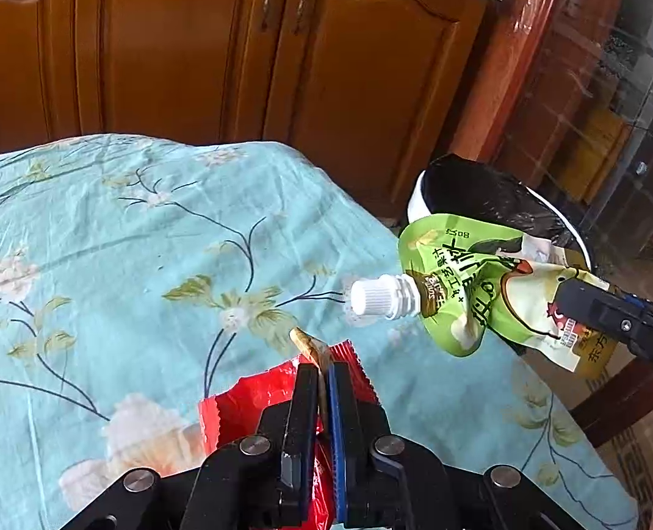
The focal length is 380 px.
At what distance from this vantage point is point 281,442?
0.081m

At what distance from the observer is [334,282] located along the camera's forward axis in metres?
0.269

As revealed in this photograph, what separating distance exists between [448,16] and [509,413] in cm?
84.4

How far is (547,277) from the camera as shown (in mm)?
152

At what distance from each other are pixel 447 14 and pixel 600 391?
2.727 ft

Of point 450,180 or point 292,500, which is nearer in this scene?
point 292,500

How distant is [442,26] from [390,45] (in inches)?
5.45

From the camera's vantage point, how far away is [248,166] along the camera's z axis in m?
0.362

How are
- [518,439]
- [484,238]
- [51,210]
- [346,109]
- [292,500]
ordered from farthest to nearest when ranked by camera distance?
[346,109] → [51,210] → [518,439] → [484,238] → [292,500]

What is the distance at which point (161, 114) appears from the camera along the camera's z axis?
764 mm

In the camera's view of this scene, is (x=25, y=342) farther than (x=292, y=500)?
Yes

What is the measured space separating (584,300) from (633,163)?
121.2cm

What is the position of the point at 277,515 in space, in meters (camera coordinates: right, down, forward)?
(-0.010, 0.051, 0.064)

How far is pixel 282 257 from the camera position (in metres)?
0.278

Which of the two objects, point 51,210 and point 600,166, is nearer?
point 51,210

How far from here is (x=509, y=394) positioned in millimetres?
226

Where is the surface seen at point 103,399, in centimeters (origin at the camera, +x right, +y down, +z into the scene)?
(-12.2, 7.3, 17.1)

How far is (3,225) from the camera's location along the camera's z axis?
0.776 ft

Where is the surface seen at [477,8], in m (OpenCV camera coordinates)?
(0.358, -0.608, 0.686)

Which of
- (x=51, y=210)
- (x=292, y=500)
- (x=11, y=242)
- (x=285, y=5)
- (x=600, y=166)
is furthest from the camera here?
(x=600, y=166)

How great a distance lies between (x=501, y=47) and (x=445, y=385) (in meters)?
0.894

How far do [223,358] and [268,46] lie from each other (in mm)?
726

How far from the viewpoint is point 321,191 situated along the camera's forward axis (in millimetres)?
345
